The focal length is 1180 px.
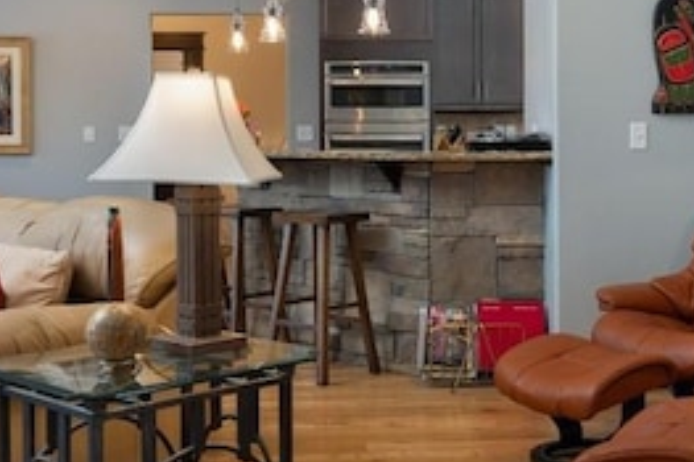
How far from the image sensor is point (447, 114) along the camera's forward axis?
339 inches

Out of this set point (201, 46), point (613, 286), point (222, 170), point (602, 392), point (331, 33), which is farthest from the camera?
point (201, 46)

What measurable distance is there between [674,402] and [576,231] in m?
1.70

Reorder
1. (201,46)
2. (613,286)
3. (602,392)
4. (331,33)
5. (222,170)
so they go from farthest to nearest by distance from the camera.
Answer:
1. (201,46)
2. (331,33)
3. (613,286)
4. (602,392)
5. (222,170)

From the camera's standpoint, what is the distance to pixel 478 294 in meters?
5.42

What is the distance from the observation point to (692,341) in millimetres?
3931

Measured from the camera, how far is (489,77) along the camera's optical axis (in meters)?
8.52

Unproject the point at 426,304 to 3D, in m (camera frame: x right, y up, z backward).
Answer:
(0.37, -0.34, -5.48)

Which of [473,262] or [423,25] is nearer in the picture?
[473,262]

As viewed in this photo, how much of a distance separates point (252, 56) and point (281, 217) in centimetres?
539

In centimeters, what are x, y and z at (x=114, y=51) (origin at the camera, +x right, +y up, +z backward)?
(-166, 130, -860)

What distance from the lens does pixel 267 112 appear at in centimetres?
1077

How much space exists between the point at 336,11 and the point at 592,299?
13.2 ft

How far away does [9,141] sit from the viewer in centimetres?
864

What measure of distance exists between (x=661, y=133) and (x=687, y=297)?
85 centimetres

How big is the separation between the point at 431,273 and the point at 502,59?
3.49 m

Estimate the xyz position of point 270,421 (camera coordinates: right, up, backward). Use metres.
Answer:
(-0.30, -0.75, -4.87)

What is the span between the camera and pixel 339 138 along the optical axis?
8460 mm

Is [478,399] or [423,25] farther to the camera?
[423,25]

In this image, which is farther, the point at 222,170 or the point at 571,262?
the point at 571,262

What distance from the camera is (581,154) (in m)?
4.96

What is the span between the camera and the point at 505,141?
518 centimetres

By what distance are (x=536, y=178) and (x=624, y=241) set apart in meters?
0.54
